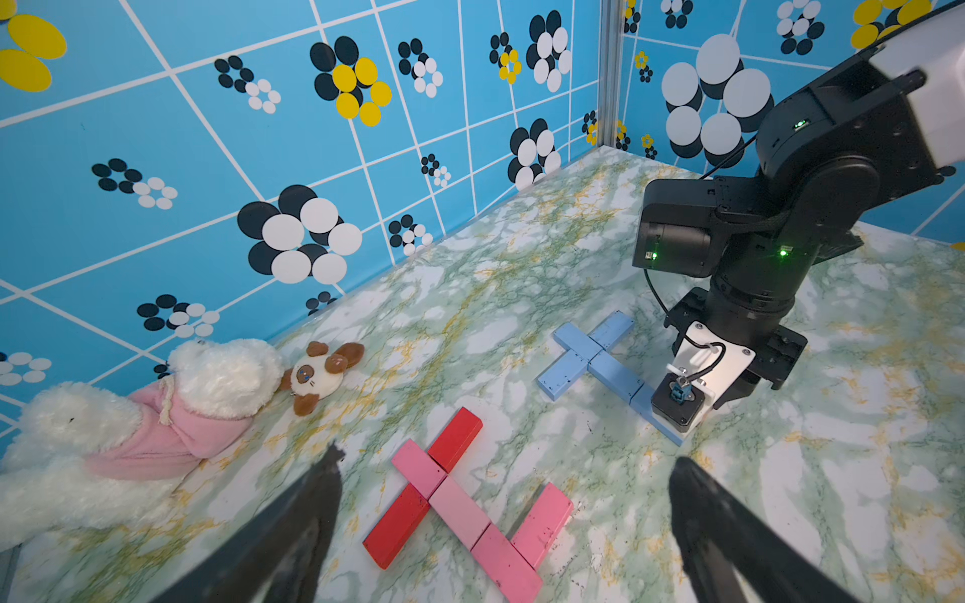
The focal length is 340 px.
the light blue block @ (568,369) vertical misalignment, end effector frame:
down: 19.1cm
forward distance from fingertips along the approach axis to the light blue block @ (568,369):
26.8cm
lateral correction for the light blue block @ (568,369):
right
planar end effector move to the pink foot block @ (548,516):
right: 4.6cm, then down: 23.7cm
